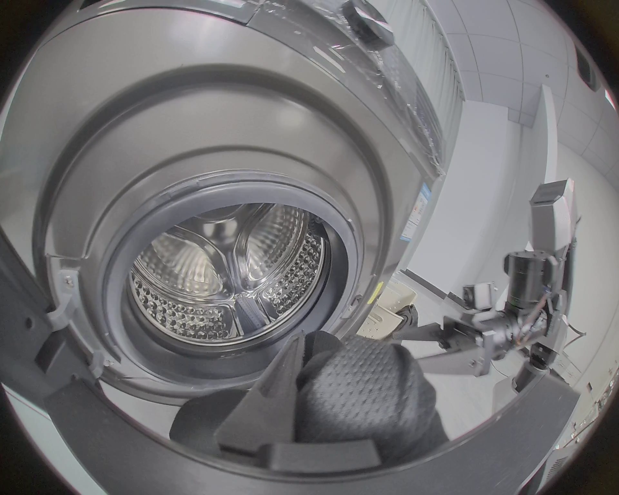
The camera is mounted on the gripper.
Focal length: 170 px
What's the range from the camera to the surface at (412,312)?
Answer:
Approximately 62.3 cm.
What's the range from the camera to the surface at (366,189)?
Answer:
Approximately 19.0 cm.
What's the range from the camera to the surface at (422,252)?
Answer:
Approximately 203.6 cm.
